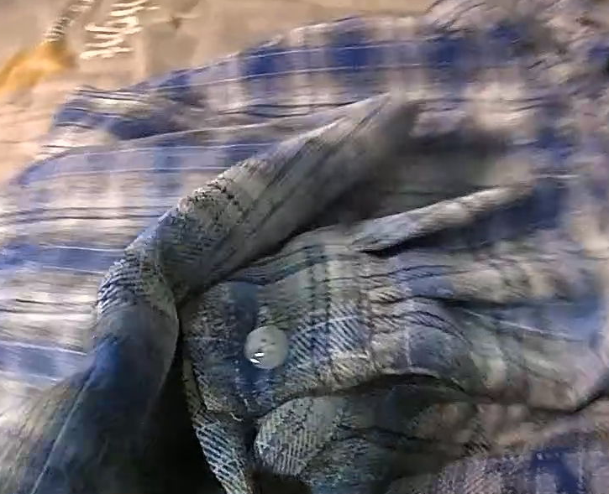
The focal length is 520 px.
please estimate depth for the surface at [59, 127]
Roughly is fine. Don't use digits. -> twenty-two centimetres
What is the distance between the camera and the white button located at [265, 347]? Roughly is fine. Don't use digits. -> twelve centimetres
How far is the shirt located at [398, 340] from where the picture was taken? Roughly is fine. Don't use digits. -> twelve centimetres
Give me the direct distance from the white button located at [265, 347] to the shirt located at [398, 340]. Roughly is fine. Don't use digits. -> three centimetres
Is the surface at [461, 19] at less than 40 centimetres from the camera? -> yes
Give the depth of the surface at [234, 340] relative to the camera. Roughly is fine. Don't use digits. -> twelve centimetres
